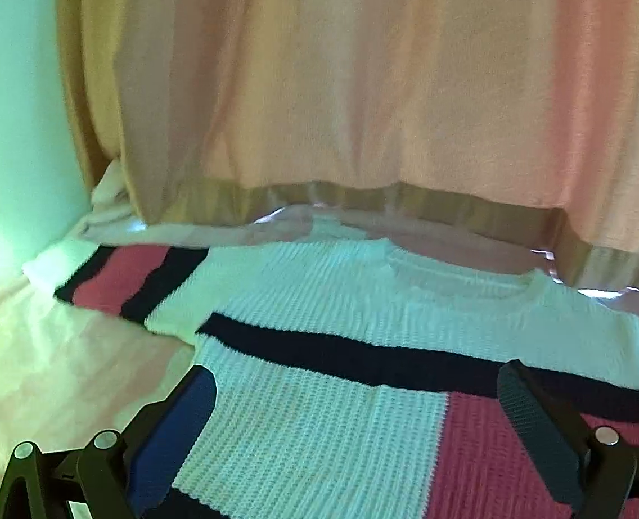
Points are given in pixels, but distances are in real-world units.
Input: For the log: distance between pixel <266, 228> and pixel <251, 89>?
Output: distance from pixel <266, 228> to pixel <251, 89> is roughly 19.7 cm
Input: For the log: distance between pixel <418, 54> and pixel <460, 376>?
Output: distance from pixel <418, 54> to pixel <460, 376> is roughly 34.6 cm
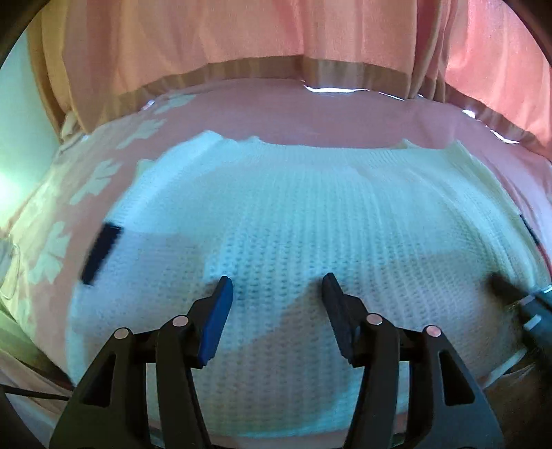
Input: For the log: distance between pixel <240, 110> and pixel <189, 357>?
Output: distance from pixel <240, 110> to pixel <189, 357> is roughly 37.6 cm
Input: For the log: distance between pixel <315, 256> and pixel <445, 223>?
Output: distance from pixel <315, 256> to pixel <445, 223> is roughly 11.3 cm
